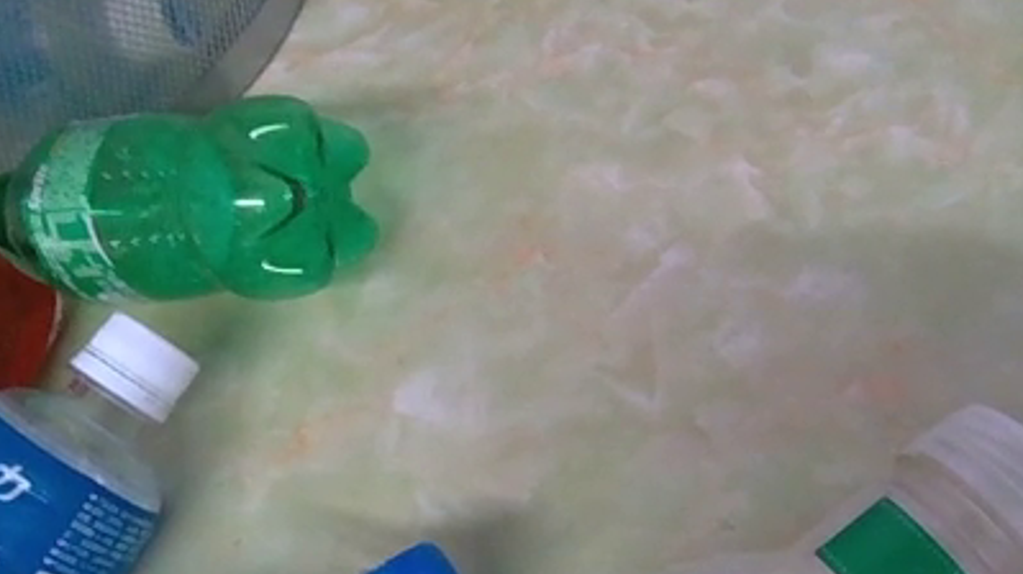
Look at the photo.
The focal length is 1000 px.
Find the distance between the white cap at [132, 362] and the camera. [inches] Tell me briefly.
The white cap at [132, 362] sits about 11.3 in away.
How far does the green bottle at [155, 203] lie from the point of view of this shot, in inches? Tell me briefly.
The green bottle at [155, 203] sits about 11.6 in away.
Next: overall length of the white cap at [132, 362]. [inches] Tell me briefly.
around 1.2 in
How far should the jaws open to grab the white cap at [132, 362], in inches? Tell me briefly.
0.8 in
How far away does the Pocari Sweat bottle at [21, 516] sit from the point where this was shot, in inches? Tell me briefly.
10.1 in from the camera.
